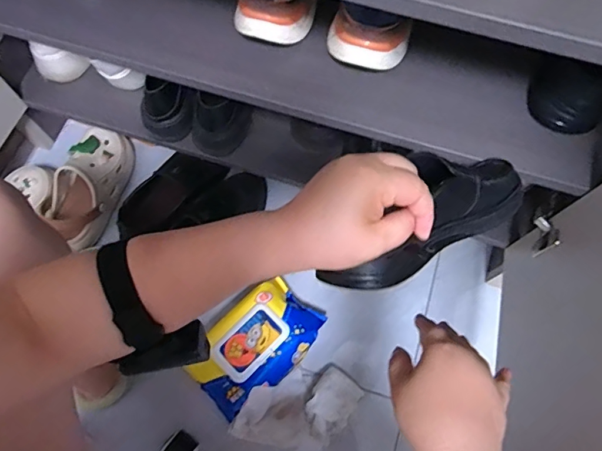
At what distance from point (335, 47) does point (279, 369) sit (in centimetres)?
46.5

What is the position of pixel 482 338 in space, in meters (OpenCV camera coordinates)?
(0.299, 0.186, 0.768)

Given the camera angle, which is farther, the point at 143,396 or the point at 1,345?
the point at 143,396

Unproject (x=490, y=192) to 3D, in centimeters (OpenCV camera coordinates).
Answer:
(17.0, -2.9, 42.1)

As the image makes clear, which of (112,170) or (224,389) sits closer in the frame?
(224,389)

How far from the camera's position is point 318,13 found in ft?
1.847

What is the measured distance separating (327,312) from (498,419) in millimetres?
485

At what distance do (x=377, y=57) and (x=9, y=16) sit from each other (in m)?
0.457

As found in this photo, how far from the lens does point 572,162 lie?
0.508 metres

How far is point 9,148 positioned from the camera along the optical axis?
859 mm

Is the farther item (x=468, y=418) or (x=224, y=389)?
(x=224, y=389)

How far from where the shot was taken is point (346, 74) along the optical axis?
54.4cm

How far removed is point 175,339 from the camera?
1.208 ft

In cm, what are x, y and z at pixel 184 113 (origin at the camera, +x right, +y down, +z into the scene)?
(-17.6, -16.9, 70.6)

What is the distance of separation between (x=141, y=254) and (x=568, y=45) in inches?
13.69

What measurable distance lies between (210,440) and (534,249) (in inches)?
21.92

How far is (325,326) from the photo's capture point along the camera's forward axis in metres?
0.794

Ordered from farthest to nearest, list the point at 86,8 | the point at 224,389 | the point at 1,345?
the point at 224,389
the point at 86,8
the point at 1,345

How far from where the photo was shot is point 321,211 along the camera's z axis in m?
0.315

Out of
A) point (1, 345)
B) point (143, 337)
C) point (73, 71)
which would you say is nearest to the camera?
point (1, 345)

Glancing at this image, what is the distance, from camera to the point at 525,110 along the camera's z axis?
0.537 meters

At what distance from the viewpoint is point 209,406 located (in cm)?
75.5

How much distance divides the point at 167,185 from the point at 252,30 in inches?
14.53
